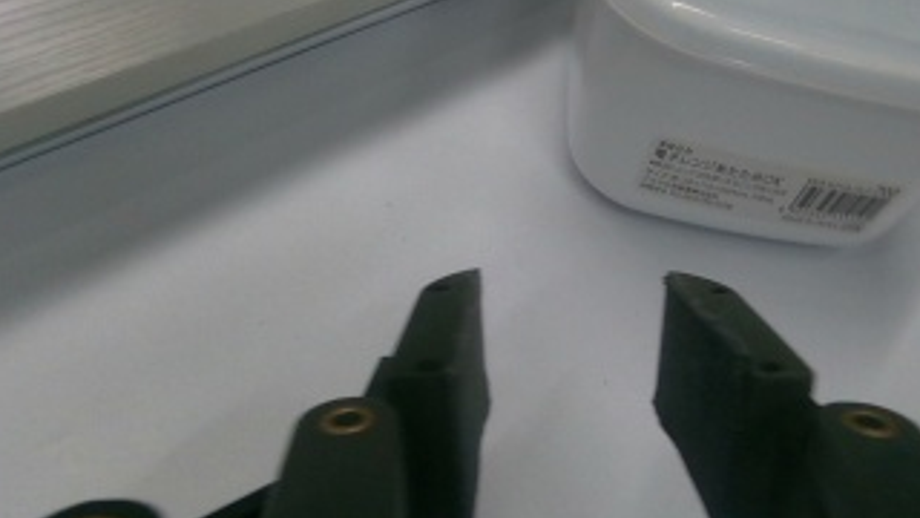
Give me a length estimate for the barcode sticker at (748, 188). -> 6.6 cm
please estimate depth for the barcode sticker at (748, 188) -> 16.8 cm
